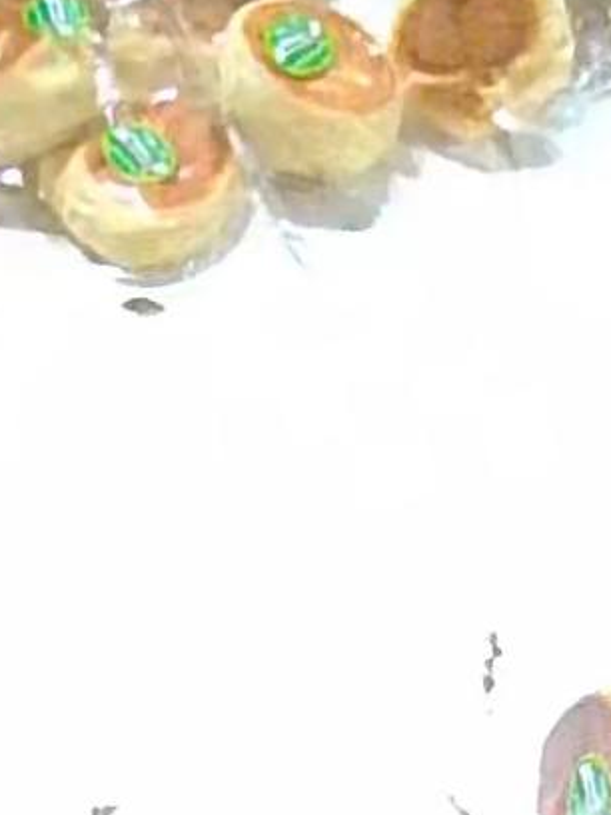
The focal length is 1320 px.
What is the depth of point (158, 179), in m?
0.60
